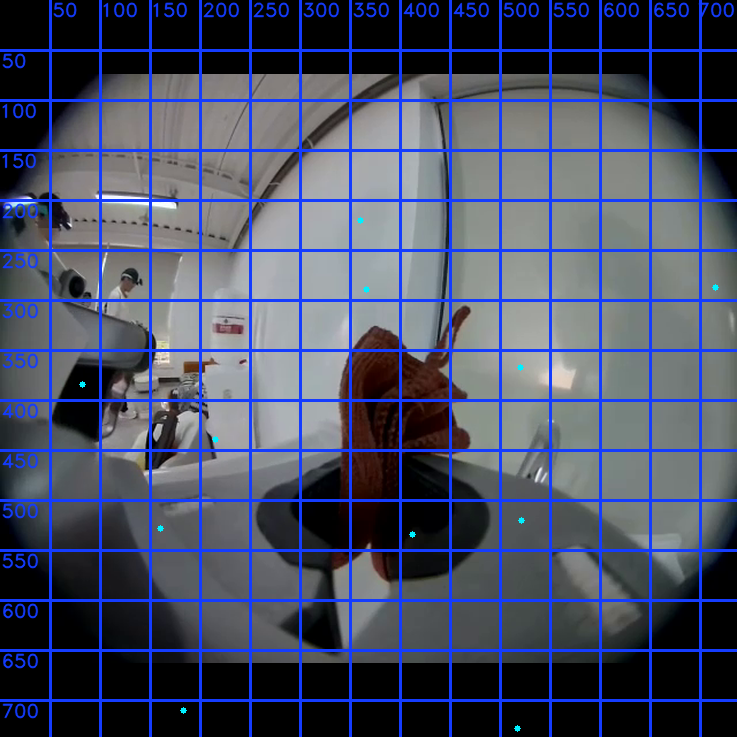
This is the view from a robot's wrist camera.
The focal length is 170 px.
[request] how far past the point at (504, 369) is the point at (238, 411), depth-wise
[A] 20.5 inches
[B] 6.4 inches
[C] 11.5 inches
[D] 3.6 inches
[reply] A
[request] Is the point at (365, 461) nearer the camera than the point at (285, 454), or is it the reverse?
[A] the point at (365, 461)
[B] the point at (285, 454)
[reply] A
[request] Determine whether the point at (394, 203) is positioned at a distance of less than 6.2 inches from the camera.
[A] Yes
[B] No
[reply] B
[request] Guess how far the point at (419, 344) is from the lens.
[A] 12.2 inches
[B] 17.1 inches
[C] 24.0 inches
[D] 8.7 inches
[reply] B
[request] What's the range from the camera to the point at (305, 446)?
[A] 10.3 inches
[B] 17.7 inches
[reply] B
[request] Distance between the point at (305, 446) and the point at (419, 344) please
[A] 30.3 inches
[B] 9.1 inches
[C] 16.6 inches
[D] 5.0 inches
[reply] C
